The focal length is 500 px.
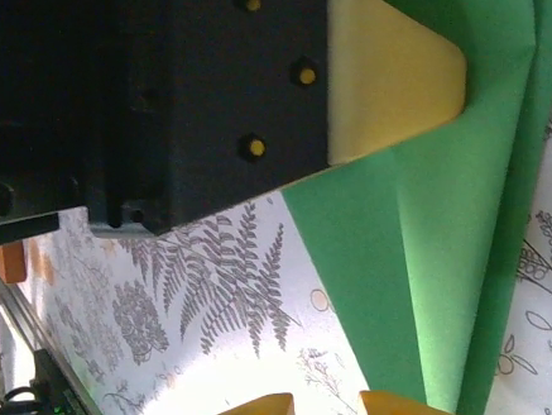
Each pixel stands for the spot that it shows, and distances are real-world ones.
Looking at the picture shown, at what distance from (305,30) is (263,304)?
0.410ft

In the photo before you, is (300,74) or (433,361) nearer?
(300,74)

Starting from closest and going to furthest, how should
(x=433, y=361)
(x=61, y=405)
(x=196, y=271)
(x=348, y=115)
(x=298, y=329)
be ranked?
(x=348, y=115) → (x=433, y=361) → (x=298, y=329) → (x=196, y=271) → (x=61, y=405)

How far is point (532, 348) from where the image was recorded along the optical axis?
0.111 meters

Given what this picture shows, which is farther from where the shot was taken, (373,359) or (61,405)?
(61,405)

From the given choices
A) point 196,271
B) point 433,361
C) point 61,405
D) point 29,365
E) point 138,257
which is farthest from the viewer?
point 29,365

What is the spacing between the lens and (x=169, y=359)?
0.272 metres

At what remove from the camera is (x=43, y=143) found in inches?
4.14

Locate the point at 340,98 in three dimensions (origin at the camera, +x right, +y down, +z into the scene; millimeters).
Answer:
(12, -21, 93)

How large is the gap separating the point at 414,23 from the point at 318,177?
0.218 ft

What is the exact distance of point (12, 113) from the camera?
3.40 inches

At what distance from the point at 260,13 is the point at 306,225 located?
86 millimetres

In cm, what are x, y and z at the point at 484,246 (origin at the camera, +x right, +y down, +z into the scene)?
(4.9, 0.9, 11.2)

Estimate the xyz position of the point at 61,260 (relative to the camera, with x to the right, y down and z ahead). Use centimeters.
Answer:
(-17.1, 4.2, 40.8)

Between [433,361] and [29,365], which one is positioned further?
[29,365]

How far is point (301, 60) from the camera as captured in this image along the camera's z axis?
0.094 meters

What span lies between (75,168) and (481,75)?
0.306 ft

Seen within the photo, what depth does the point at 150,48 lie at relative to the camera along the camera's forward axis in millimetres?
102

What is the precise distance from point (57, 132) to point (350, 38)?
6.3cm

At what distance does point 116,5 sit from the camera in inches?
4.03

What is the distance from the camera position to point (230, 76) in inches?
3.77

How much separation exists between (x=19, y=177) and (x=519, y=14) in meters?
0.106

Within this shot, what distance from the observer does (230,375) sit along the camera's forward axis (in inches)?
8.79
